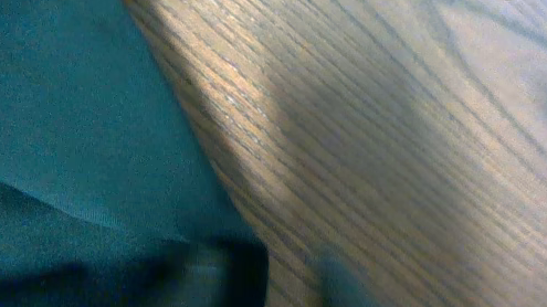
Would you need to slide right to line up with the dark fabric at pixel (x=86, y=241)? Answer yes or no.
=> no
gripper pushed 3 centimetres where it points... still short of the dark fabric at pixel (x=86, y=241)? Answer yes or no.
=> no
